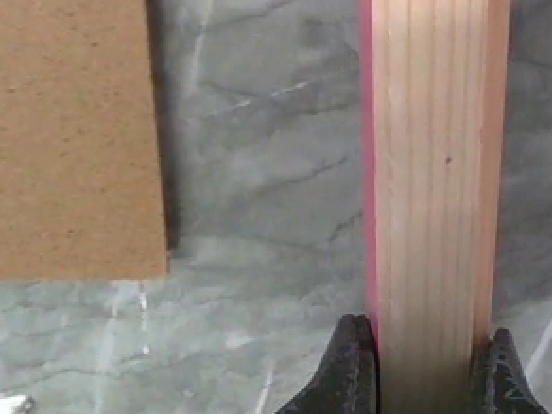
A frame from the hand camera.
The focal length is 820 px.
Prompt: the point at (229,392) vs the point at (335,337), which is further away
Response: point at (229,392)

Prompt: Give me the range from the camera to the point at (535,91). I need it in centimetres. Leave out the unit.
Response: 13.5

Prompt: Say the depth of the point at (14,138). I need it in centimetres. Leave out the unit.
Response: 13.8

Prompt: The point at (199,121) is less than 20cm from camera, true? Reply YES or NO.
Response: YES

